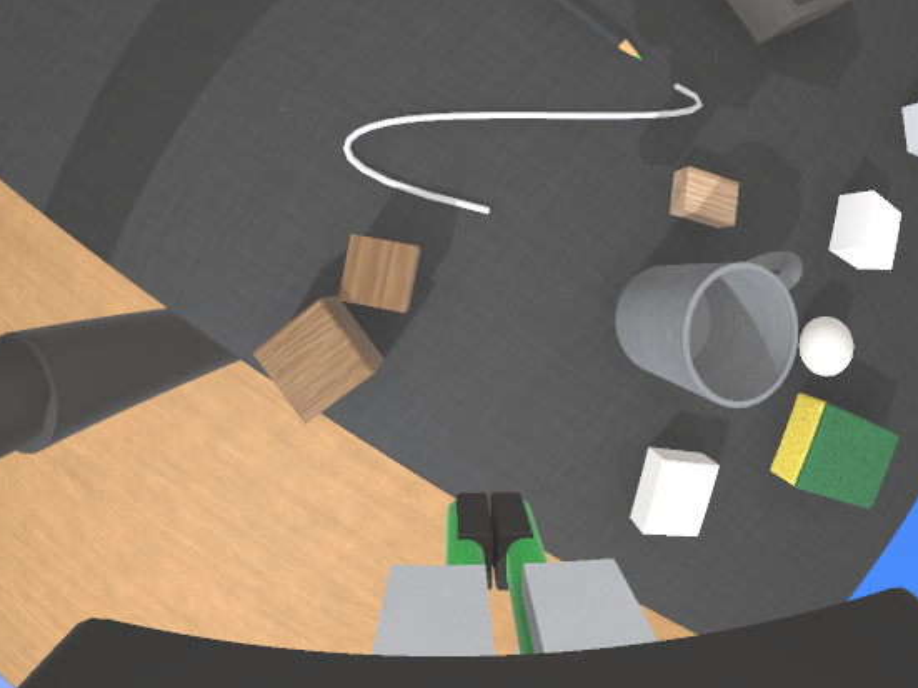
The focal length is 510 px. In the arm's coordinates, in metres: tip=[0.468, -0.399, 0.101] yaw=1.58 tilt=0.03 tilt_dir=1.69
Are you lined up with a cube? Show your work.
Cube: pixel (319, 357)
Spot straight below the gripper: (464, 401)
Gap right in the picture ≈ -0.073 m
Gap up in the picture ≈ 0.034 m
Picture right, in the arm's axes = (cos(yaw), sin(yaw)) = (cos(1.58), sin(1.58)) = (-0.009, 1.000)
Picture up, in the arm's axes = (-sin(yaw), cos(yaw)) = (-1.000, -0.009)
Move = gap right * picture right + gap up * picture up = -0.073 * (-0.009, 1.000) + 0.034 * (-1.000, -0.009) = (-0.033, -0.073) m
Goal = tip + move = (0.468, -0.399) + (-0.033, -0.073) = (0.435, -0.472) m
Distance to move = sqrt((-0.033)^2 + (-0.073)^2) = 0.080 m
Lined up (within 0.02 m)? 0.080 >= 0.02, so no
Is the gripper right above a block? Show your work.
Block: pixel (379, 274)
Spot straight below the gripper: (464, 401)
Gap right in the picture ≈ -0.043 m
Gap up in the picture ≈ 0.073 m
Picture right, in the arm's axes = (cos(yaw), sin(yaw)) = (cos(1.58), sin(1.58)) = (-0.009, 1.000)
Picture up, in the arm's axes = (-sin(yaw), cos(yaw)) = (-1.000, -0.009)
Move = gap right * picture right + gap up * picture up = -0.043 * (-0.009, 1.000) + 0.073 * (-1.000, -0.009) = (-0.073, -0.044) m
Goal = tip + move = (0.468, -0.399) + (-0.073, -0.044) = (0.395, -0.443) m
Distance to move = sqrt((-0.073)^2 + (-0.044)^2) = 0.085 m
Lined up (within 0.02 m)? 0.085 >= 0.02, so no
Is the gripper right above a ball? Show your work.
Ball: pixel (825, 345)
Spot straight below the gripper: (464, 401)
Gap right in the picture ≈ 0.228 m
Gap up in the picture ≈ 0.041 m
Picture right, in the arm's axes = (cos(yaw), sin(yaw)) = (cos(1.58), sin(1.58)) = (-0.009, 1.000)
Picture up, in the arm's axes = (-sin(yaw), cos(yaw)) = (-1.000, -0.009)
Move = gap right * picture right + gap up * picture up = 0.228 * (-0.009, 1.000) + 0.041 * (-1.000, -0.009) = (-0.043, 0.228) m
Goal = tip + move = (0.468, -0.399) + (-0.043, 0.228) = (0.425, -0.171) m
Distance to move = sqrt((-0.043)^2 + 0.228^2) = 0.232 m
Lined up (within 0.02 m)? 0.232 >= 0.02, so no
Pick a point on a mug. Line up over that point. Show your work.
Mug: pixel (723, 325)
Spot straight below the gripper: (464, 401)
Gap right in the picture ≈ 0.153 m
Gap up in the picture ≈ 0.049 m
Picture right, in the arm's axes = (cos(yaw), sin(yaw)) = (cos(1.58), sin(1.58)) = (-0.009, 1.000)
Picture up, in the arm's axes = (-sin(yaw), cos(yaw)) = (-1.000, -0.009)
Move = gap right * picture right + gap up * picture up = 0.153 * (-0.009, 1.000) + 0.049 * (-1.000, -0.009) = (-0.050, 0.153) m
Goal = tip + move = (0.468, -0.399) + (-0.050, 0.153) = (0.418, -0.246) m
Distance to move = sqrt((-0.050)^2 + 0.153^2) = 0.161 m
Lined up before the move (within 0.02 m)? 0.161 >= 0.02, so no
